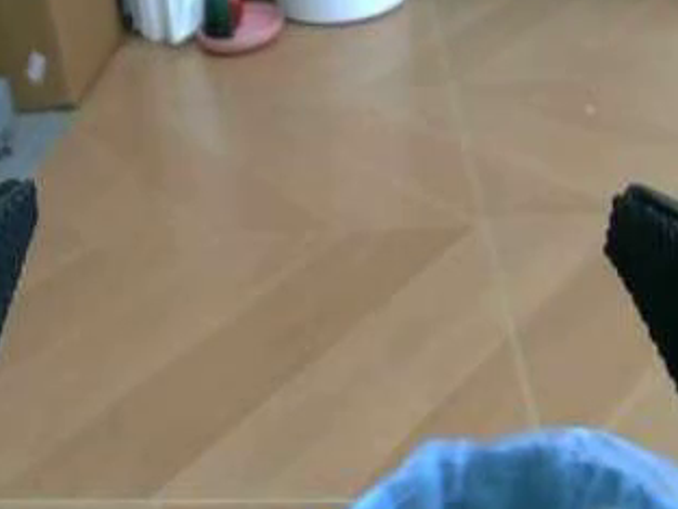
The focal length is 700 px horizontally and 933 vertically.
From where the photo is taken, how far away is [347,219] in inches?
43.10

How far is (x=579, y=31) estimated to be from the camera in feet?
5.036

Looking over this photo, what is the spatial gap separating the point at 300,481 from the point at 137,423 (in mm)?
210

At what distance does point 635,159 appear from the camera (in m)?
1.156

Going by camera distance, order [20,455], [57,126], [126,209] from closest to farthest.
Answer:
[20,455] → [126,209] → [57,126]

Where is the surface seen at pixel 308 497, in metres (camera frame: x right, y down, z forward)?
(-0.034, 0.186, 0.737)

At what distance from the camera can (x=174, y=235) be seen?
3.599 feet

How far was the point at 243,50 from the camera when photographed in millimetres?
1624

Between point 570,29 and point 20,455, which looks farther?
point 570,29

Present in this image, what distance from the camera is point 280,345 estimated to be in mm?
900

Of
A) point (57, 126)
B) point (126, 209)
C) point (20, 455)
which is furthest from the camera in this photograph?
point (57, 126)

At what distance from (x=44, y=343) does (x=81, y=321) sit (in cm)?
5.4

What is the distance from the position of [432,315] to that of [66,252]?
0.580m

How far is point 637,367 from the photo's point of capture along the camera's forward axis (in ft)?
2.759

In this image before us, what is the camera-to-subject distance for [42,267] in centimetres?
106.1

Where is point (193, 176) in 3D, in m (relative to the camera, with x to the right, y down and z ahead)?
(-0.261, -0.104, 1.229)

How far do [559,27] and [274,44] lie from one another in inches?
25.02

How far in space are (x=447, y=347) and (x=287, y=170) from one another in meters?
0.448

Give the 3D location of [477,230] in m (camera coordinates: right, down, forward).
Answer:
(0.197, -0.028, 1.053)

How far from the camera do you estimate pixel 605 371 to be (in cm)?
83.7

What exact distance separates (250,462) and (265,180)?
49.9cm

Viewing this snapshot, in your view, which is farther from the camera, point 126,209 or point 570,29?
point 570,29

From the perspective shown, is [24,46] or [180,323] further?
[24,46]
